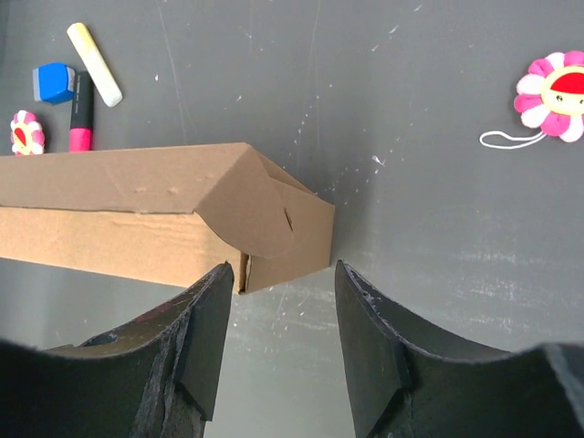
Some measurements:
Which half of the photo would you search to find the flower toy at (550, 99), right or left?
Right

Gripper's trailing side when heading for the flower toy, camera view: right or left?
Left

